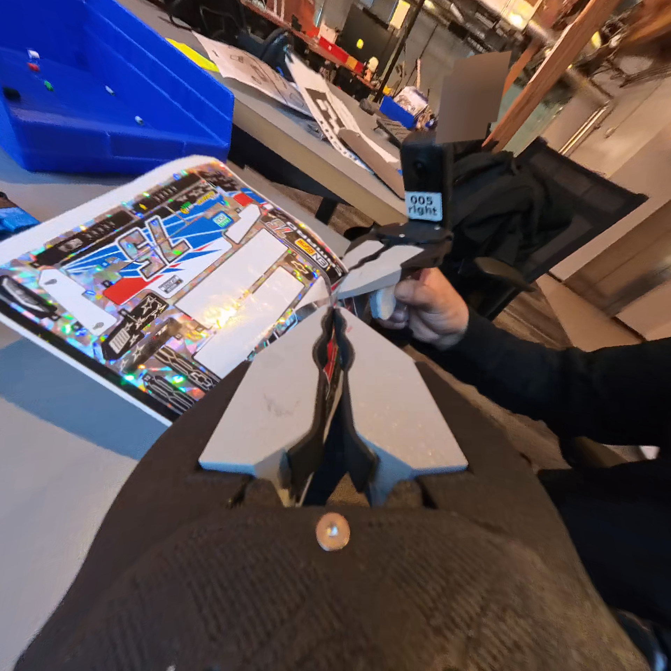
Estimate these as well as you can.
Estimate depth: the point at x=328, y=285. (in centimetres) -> The z-distance from the camera to the point at x=328, y=285 is 21.6 centimetres.
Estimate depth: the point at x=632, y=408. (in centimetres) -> The z-distance from the camera to the point at x=632, y=408 is 31.2 centimetres.
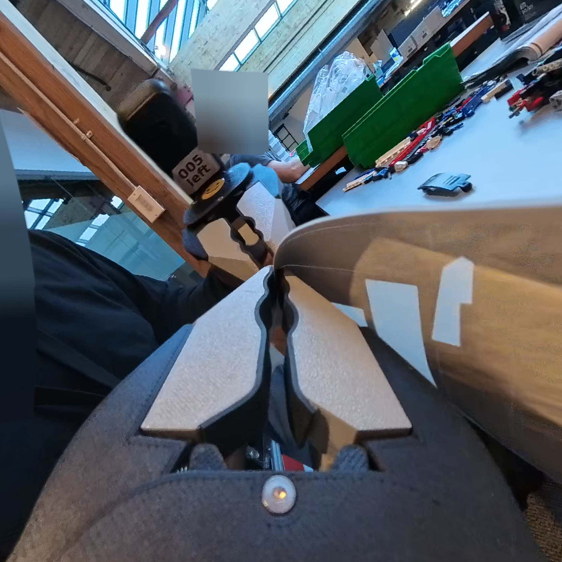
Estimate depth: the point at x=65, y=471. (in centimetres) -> The z-distance from the camera to the point at x=65, y=471 is 5.3 centimetres.
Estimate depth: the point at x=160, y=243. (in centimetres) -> The z-distance from the camera to the point at x=160, y=243 is 422.6 centimetres.
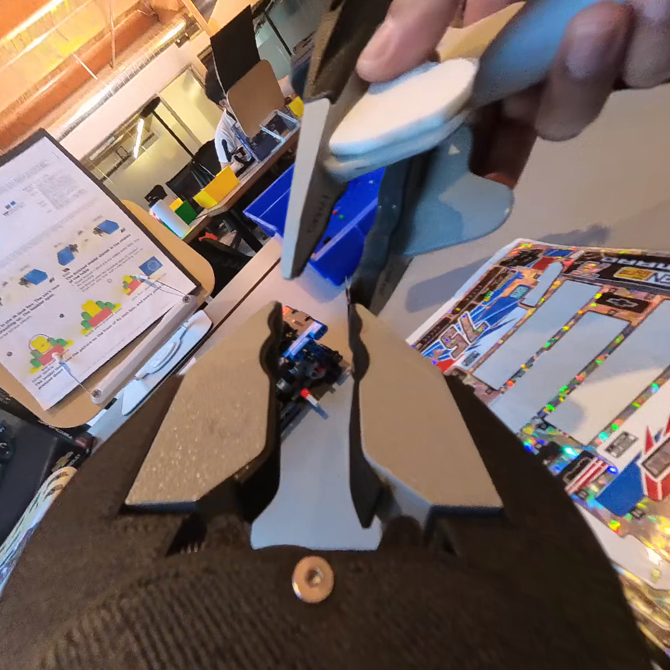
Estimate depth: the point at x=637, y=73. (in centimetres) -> The z-distance from the camera to the point at x=637, y=73 is 11.5 centimetres.
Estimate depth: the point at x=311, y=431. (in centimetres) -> The z-distance from the camera to the point at x=311, y=431 is 27.5 centimetres.
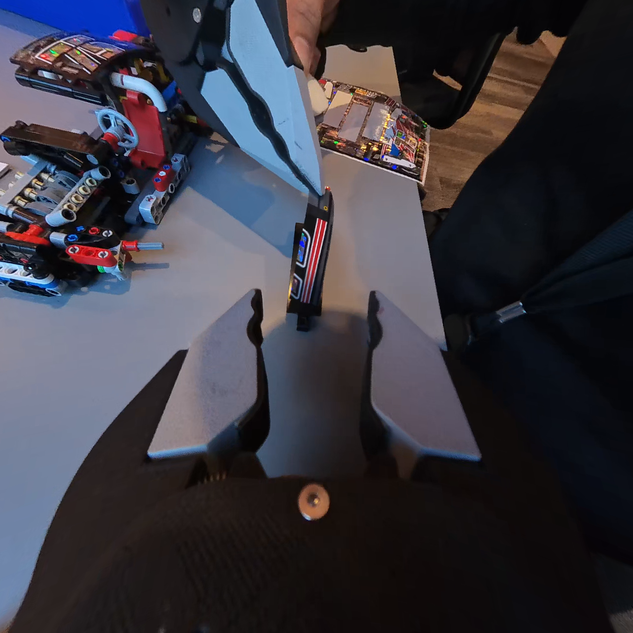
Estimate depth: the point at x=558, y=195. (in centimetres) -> The z-distance from the camera to the point at x=558, y=195 is 16.4 centimetres.
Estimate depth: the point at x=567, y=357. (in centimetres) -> The z-distance from the camera to the point at x=567, y=357 is 15.7 centimetres.
